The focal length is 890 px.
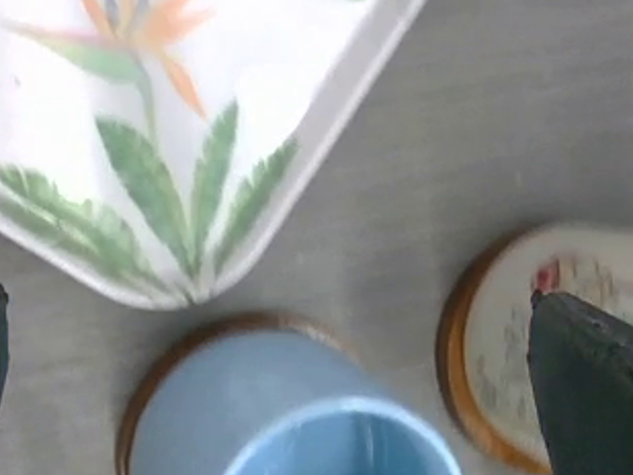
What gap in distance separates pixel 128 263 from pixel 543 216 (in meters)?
0.187

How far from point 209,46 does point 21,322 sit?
12.5cm

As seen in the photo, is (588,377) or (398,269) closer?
(588,377)

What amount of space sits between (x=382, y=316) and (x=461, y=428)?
63 millimetres

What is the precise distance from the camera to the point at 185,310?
13.62 inches

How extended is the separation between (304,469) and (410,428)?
89mm

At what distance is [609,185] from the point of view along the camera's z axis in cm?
41.1

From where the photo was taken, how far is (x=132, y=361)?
0.340 m

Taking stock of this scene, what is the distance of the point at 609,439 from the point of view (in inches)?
4.55

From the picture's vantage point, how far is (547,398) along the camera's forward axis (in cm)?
14.1

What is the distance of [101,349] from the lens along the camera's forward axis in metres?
0.336

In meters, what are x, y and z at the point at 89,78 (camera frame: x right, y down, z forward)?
(-0.084, -0.058, 0.320)

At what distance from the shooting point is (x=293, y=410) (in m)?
0.262

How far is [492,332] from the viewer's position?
35.7 centimetres

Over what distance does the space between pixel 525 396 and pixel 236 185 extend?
5.30 inches

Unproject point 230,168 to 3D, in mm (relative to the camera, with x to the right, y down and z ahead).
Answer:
(-34, -27, 343)

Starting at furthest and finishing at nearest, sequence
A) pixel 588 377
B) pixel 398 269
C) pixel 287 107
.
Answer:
pixel 398 269 > pixel 287 107 > pixel 588 377

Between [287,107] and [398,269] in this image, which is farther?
[398,269]

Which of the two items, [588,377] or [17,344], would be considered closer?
[588,377]

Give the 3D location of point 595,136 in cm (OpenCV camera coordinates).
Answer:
(12.6, -4.6, 40.6)

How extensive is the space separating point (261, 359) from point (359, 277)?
7.8cm

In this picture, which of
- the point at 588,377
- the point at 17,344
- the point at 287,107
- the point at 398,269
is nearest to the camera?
the point at 588,377

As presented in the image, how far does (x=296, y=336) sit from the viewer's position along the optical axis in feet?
1.094
